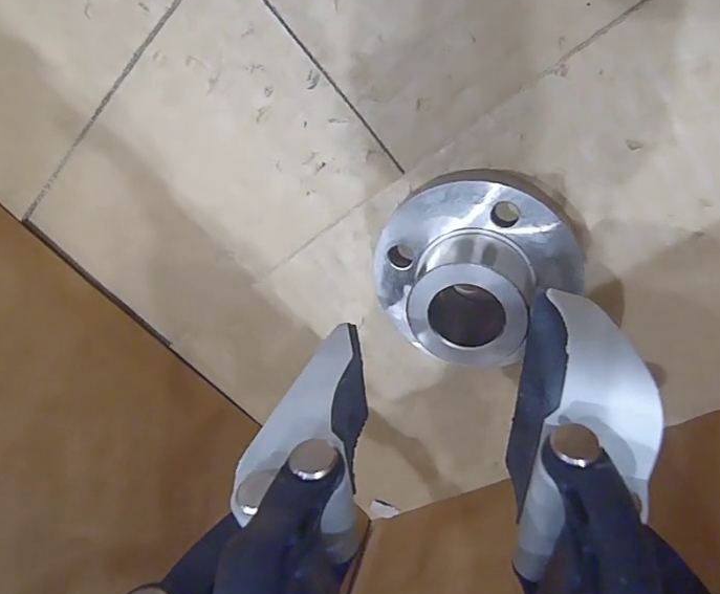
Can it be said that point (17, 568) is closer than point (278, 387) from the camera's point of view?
Yes

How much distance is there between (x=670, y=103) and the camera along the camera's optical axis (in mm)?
102

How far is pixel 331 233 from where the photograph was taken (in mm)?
148

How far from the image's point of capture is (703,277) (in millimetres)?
117

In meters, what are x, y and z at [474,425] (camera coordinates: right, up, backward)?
(0.038, -0.047, -0.173)

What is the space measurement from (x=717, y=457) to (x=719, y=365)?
0.088 ft

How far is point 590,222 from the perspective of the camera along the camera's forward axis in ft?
0.396

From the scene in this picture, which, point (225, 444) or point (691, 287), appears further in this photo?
point (225, 444)

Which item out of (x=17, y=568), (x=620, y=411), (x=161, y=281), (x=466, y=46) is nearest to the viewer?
(x=620, y=411)

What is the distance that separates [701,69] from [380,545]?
0.658 ft

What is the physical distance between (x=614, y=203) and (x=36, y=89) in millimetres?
156

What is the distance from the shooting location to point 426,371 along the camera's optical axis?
165mm

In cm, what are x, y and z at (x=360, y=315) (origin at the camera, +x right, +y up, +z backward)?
(-0.2, -0.7, -16.1)

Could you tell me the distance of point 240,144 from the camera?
143mm

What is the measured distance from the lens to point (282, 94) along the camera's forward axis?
132mm

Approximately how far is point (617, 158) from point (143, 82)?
0.394 feet

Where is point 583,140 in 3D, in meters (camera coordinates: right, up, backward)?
(0.050, 0.036, -0.112)

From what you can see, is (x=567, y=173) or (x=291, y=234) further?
(x=291, y=234)

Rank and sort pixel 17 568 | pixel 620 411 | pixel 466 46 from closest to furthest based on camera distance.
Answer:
pixel 620 411
pixel 466 46
pixel 17 568

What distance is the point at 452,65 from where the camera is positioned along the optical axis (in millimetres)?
115

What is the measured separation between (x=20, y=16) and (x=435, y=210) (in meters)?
0.115

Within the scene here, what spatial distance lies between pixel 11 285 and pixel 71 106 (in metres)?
0.058

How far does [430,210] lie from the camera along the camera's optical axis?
5.04 inches
